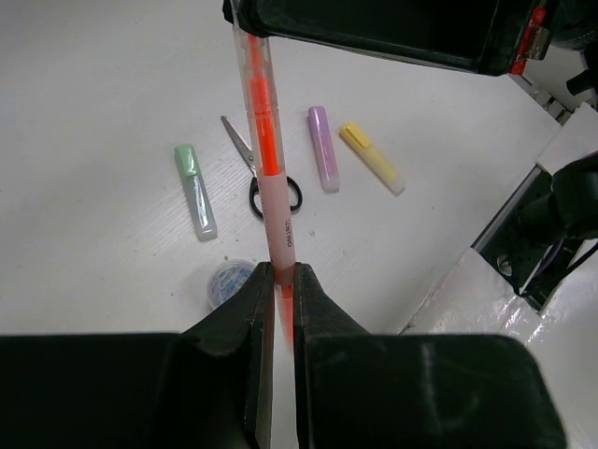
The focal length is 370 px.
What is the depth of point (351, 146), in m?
0.500
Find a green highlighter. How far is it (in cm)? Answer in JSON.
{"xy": [190, 172], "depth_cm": 42.9}
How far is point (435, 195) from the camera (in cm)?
51.0
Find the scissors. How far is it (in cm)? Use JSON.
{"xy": [241, 147], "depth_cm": 46.5}
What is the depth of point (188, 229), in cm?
42.0
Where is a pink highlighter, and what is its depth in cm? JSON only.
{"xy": [316, 114], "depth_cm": 48.7}
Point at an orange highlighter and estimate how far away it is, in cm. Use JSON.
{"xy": [252, 49], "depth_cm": 10.0}
